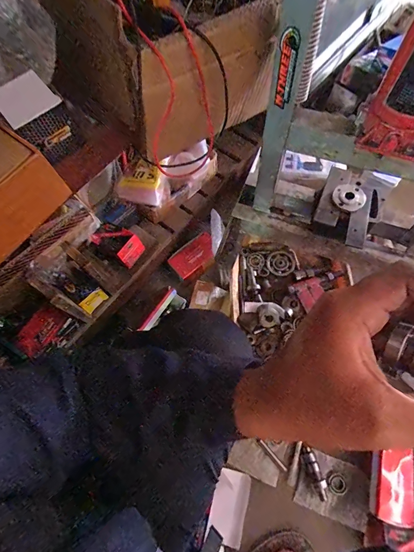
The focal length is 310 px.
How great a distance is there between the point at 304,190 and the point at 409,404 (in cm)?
54.2

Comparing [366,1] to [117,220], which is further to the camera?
[366,1]

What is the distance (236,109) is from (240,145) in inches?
11.97

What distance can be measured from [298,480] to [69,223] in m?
0.669

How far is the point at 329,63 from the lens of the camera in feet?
2.946

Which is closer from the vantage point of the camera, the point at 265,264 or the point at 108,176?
the point at 108,176

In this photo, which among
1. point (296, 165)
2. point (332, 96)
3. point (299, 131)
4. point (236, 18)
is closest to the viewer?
point (236, 18)

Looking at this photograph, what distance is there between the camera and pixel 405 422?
0.152 meters

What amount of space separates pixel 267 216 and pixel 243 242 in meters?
0.178

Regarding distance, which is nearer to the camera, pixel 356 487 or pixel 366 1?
pixel 356 487

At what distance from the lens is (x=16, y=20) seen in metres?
0.257

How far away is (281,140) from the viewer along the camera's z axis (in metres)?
0.455

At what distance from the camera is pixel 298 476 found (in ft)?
2.027

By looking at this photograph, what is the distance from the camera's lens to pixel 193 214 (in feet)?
2.587

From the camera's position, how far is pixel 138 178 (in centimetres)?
68.0

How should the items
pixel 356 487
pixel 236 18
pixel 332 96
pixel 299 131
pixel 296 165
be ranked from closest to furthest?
pixel 236 18 < pixel 299 131 < pixel 356 487 < pixel 296 165 < pixel 332 96

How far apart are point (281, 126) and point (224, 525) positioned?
0.694 meters

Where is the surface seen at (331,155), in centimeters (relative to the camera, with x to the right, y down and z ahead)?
(18.1, -17.4, 44.3)

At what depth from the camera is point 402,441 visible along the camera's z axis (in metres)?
0.154

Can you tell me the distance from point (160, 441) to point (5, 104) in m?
0.469

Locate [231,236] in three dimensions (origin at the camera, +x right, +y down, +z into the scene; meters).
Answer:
(0.054, -0.086, 0.672)

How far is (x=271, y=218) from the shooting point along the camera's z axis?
0.612 metres

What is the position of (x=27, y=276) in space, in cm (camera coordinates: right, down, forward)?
(-32.7, 0.0, 55.8)
